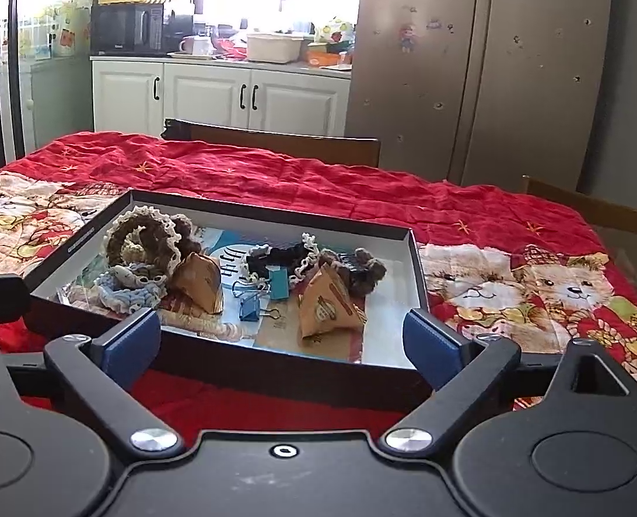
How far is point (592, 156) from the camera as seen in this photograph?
4.529 ft

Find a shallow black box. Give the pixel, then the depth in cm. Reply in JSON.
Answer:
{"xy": [286, 375], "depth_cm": 27.9}

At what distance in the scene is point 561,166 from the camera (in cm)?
139.0

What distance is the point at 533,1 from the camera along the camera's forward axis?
44.87 inches

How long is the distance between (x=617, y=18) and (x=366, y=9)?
3.154 ft

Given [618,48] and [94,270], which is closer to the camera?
[94,270]

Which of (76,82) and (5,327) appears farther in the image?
(76,82)

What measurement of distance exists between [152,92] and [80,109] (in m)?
0.536

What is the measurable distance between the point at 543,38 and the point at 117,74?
6.309 feet

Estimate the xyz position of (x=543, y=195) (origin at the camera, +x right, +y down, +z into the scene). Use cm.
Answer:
(42.5, -10.7, 73.7)

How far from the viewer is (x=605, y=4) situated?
1082mm

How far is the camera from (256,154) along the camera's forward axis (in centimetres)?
68.8

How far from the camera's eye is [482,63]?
1.281 metres

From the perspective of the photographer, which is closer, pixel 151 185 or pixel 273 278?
pixel 273 278

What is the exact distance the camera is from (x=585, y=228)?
23.31 inches

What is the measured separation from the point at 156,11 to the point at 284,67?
27.54 inches

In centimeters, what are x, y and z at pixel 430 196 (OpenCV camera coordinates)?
(17.0, -9.1, 63.7)

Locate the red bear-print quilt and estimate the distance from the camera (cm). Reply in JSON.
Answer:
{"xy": [520, 214], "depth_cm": 60.9}

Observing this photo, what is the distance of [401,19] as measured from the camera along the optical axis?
1.260 m
